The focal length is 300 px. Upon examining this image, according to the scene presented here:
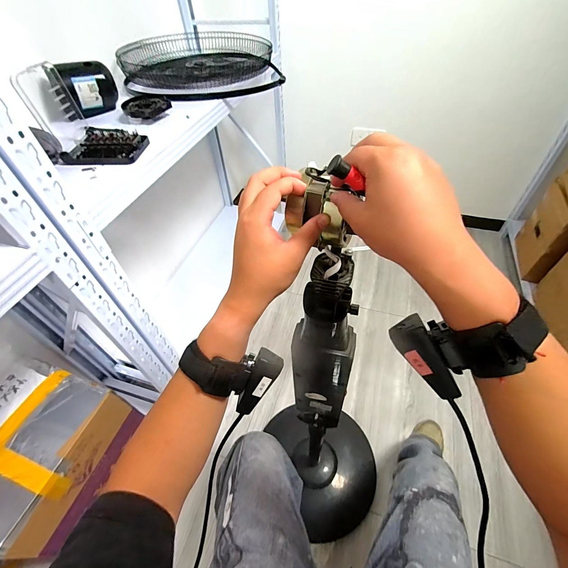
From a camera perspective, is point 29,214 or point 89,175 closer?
point 29,214

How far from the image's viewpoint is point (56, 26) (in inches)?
37.83

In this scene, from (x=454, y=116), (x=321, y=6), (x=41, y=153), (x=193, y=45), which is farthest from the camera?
(x=454, y=116)

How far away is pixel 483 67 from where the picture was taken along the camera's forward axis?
143.6 centimetres

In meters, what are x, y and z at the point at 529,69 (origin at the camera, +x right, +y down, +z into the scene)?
(1.107, -0.969, 1.350)

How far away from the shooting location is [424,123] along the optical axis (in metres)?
1.666

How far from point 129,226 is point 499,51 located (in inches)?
71.93

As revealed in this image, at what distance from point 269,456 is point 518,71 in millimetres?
1892

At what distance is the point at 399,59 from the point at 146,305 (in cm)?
174.9

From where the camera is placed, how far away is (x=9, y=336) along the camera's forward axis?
2.669ft

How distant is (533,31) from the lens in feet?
4.182

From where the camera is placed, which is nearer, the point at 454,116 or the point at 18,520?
the point at 18,520

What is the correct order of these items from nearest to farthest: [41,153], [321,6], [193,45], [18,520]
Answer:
[41,153] → [18,520] → [193,45] → [321,6]

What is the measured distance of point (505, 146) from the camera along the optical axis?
155.4 cm

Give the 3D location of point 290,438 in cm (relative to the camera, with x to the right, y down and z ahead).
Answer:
(2.5, 55.2, 106.5)

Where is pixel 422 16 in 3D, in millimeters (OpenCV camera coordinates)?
(642, -1242, 1387)

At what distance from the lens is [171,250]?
1449 millimetres

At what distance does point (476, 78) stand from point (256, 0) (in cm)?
116.4

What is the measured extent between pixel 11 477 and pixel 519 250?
6.434 ft

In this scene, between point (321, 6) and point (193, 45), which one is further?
point (321, 6)

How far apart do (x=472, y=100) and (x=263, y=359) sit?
186.0cm

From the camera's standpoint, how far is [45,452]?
67.6 cm

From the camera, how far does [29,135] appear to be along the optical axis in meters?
0.441
